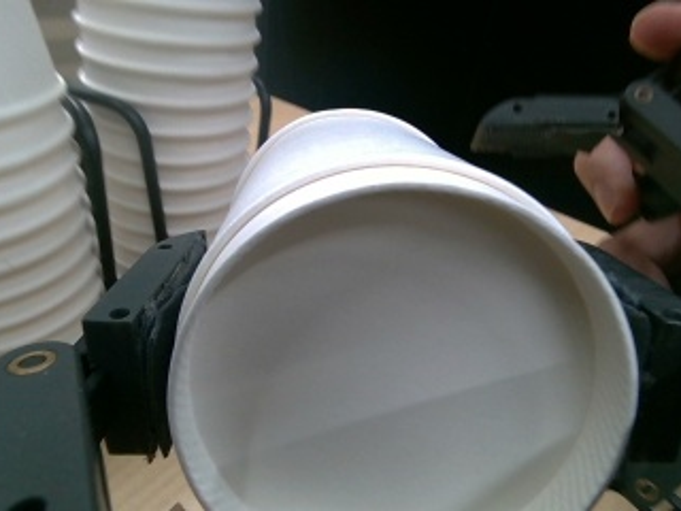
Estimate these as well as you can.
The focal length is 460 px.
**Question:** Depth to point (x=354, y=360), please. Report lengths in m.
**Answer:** 0.071 m.

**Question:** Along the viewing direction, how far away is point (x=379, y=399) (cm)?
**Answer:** 7.3 cm.

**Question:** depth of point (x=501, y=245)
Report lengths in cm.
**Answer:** 6.8 cm.

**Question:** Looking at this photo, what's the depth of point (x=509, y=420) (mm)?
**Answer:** 75 mm.

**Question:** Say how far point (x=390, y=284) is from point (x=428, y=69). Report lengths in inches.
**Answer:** 50.5 in.

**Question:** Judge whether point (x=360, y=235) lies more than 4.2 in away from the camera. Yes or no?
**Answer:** No.

